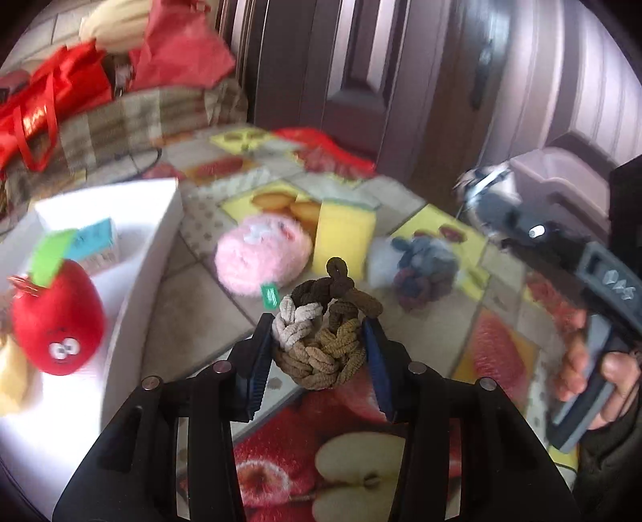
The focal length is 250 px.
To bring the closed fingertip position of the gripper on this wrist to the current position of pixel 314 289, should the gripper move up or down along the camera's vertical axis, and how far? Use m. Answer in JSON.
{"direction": "up", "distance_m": 0.021}

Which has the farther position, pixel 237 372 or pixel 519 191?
pixel 519 191

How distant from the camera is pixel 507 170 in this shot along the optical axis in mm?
105

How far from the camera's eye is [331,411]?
0.12 m

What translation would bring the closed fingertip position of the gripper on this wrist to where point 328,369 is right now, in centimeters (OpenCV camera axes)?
(0.5, 0.9, -3.6)

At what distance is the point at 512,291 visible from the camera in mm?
205

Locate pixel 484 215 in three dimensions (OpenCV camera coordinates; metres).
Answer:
(0.092, -0.026, 0.112)

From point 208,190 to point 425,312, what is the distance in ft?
0.88

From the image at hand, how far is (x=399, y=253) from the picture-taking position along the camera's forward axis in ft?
0.59

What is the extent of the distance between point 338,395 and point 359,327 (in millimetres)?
51

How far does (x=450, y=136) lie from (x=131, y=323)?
48.0 cm

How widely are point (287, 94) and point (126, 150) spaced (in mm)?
495

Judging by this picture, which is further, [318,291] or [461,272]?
[461,272]

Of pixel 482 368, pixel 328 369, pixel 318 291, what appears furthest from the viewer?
pixel 482 368

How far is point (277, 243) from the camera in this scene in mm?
160

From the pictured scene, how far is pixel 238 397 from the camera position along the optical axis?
66mm

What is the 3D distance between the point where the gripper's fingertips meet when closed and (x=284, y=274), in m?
0.05

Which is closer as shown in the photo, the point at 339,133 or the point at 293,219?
the point at 293,219

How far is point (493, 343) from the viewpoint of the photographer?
15.8 cm

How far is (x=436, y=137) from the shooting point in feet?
1.18

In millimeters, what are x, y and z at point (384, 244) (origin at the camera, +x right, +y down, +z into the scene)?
(53, -14, 190)

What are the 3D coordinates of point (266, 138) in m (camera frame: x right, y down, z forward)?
(-0.100, -0.241, 0.432)

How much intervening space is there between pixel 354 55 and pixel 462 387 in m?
0.74

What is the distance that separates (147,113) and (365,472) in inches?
27.85

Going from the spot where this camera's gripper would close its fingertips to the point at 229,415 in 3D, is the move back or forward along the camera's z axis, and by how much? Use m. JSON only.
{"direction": "back", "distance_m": 0.068}

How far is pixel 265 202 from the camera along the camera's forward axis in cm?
26.4

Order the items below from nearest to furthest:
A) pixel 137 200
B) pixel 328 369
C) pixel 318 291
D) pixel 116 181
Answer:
pixel 328 369 → pixel 318 291 → pixel 137 200 → pixel 116 181
